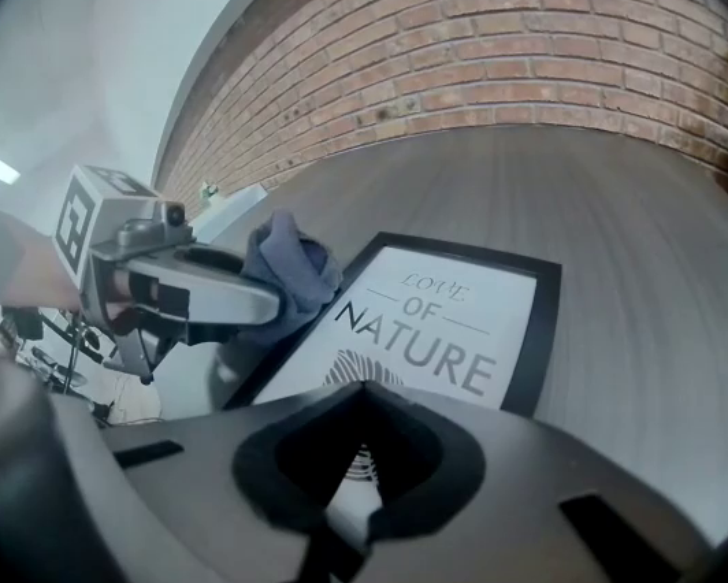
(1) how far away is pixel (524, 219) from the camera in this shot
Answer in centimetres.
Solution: ~16.0 cm.
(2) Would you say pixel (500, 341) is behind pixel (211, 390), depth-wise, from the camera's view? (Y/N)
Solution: N.
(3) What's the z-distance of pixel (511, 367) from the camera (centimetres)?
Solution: ~9.0 cm.
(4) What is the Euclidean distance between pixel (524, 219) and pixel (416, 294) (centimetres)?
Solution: ~13.6 cm.
